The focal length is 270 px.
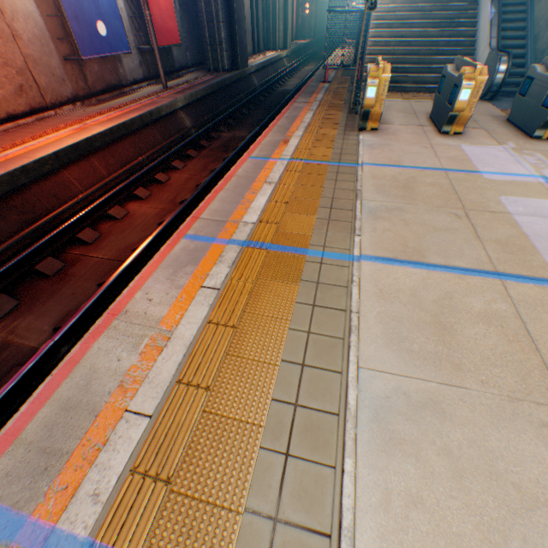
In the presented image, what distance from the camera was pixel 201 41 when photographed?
1666 cm

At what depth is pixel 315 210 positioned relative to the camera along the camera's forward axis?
428 cm

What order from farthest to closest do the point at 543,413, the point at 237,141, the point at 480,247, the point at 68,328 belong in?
the point at 237,141, the point at 68,328, the point at 480,247, the point at 543,413

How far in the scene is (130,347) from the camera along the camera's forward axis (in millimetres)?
2547

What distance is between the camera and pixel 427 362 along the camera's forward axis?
2342mm

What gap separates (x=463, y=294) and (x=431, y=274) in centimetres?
38

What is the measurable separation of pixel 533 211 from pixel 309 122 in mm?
5865

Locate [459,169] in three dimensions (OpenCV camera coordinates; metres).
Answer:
(3.58, -2.02, 5.29)

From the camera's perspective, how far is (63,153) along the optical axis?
22.0 ft

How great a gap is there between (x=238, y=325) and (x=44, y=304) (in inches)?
157

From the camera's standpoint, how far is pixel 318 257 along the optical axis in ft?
11.3

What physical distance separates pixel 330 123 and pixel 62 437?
8.56m

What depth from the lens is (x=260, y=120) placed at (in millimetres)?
12812

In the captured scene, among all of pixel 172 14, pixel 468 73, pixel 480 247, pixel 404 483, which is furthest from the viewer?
pixel 172 14

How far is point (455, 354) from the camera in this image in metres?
2.39

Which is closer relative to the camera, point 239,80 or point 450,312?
point 450,312

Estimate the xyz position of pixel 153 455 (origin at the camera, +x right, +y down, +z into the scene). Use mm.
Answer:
(-825, 1242, 1880)

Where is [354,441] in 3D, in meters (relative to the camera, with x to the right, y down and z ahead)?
(0.57, 1.18, 1.94)

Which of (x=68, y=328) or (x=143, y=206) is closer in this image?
(x=68, y=328)

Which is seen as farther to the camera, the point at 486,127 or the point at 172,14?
the point at 172,14

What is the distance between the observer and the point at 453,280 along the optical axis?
306cm

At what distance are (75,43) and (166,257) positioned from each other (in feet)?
33.0

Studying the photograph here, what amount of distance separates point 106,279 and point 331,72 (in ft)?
54.4
